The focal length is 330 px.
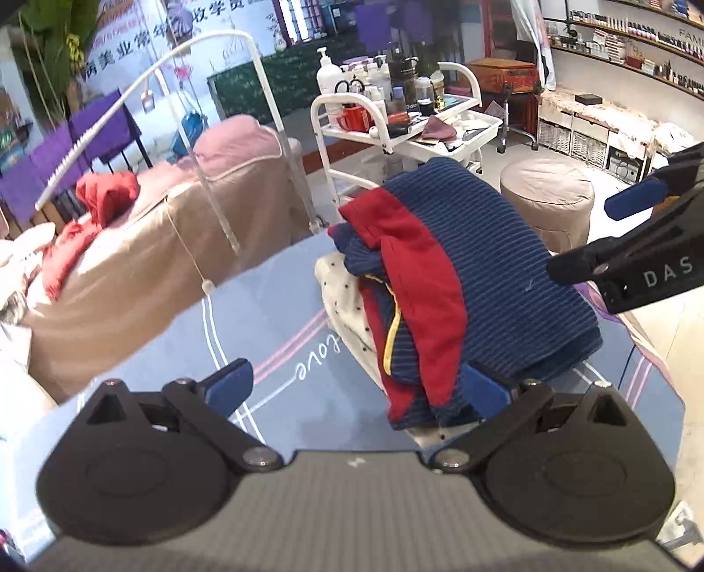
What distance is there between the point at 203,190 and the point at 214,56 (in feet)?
9.012

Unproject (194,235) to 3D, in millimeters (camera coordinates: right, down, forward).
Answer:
(-560, -164, 1038)

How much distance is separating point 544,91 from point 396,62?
1901mm

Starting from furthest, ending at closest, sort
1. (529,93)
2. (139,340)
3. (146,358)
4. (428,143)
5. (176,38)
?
(176,38) > (529,93) > (139,340) > (428,143) > (146,358)

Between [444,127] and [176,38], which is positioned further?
[176,38]

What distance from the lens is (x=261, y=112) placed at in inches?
111.64

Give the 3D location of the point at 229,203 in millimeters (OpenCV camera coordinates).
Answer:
(-435, -272, 1058)

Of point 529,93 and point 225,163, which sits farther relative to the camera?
point 529,93

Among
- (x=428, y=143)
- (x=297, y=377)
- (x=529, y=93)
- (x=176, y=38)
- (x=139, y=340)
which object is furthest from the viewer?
(x=176, y=38)

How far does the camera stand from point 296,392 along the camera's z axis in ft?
1.246

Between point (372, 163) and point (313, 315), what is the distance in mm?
866

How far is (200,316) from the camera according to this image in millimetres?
514

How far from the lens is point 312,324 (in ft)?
1.420

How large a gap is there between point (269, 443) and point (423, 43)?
3.204 m

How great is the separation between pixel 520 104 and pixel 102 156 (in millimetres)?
3081

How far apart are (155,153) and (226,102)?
40.67 inches

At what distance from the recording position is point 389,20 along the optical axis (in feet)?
6.911

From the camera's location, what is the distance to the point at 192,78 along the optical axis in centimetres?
255.4

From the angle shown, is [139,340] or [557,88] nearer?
[139,340]

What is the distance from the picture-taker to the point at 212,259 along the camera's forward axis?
1.123 metres

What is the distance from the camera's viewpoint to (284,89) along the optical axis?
9.423 feet

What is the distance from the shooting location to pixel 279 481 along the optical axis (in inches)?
2.04

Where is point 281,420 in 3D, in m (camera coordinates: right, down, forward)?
(-0.088, 0.167, 0.361)
